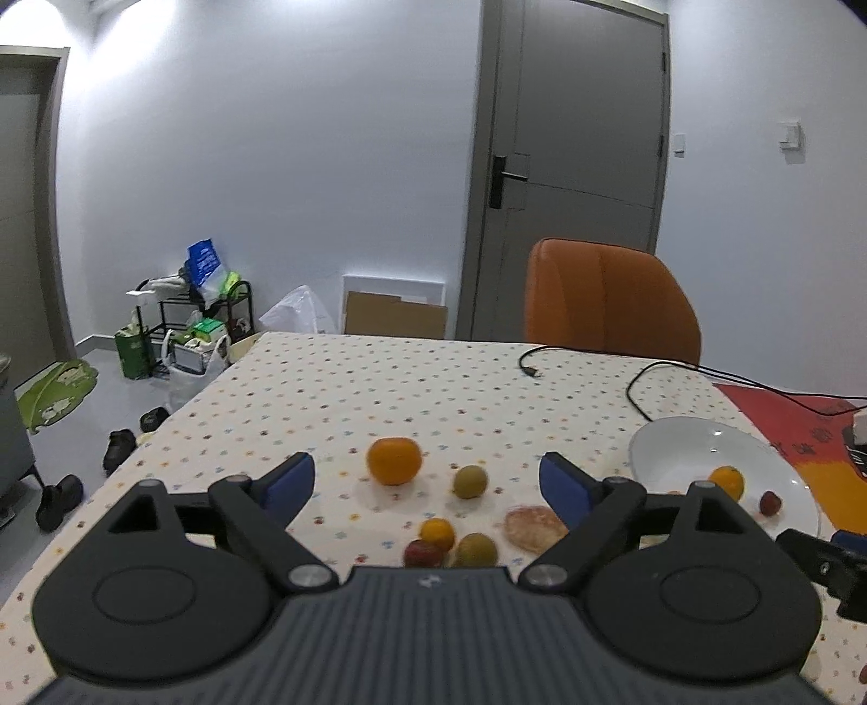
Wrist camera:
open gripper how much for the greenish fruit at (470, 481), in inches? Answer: Approximately 1.1 inches.
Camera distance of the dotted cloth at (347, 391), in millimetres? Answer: Approximately 444 millimetres.
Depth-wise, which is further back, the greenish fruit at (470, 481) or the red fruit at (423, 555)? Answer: The greenish fruit.
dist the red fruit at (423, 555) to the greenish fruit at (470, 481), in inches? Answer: Approximately 3.3 inches.
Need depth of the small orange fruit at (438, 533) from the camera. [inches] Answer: Approximately 9.6 inches.
